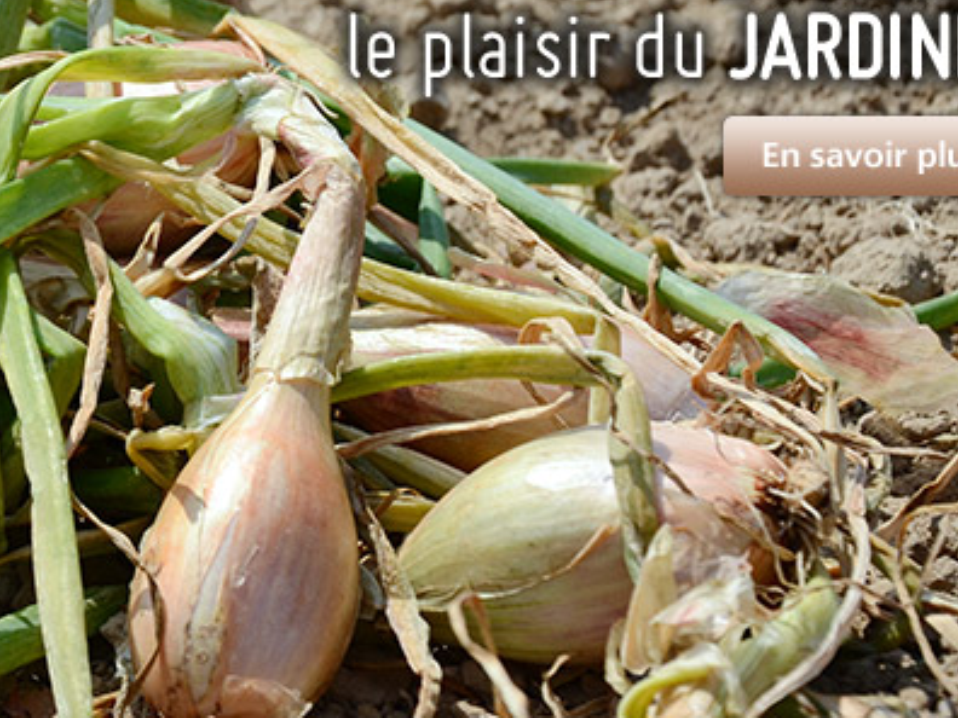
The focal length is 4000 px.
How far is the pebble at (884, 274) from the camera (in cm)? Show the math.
Endpoints: (830, 262), (940, 293)
True size: about 2.1 cm
Size in pixels = sqrt((940 - 830)^2 + (293 - 262)^2) = 114 px
Distance = focal length * true size / size in pixels = 4000 * 2.1 / 114 = 73.7 cm
